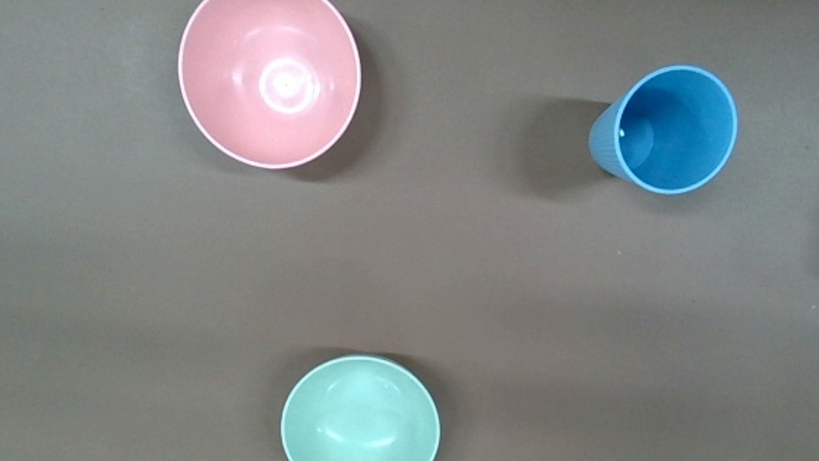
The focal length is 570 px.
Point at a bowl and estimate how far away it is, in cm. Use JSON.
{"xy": [268, 51], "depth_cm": 45.0}
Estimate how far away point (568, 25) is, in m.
0.457
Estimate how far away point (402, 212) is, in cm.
49.2
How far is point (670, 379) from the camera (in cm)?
52.4
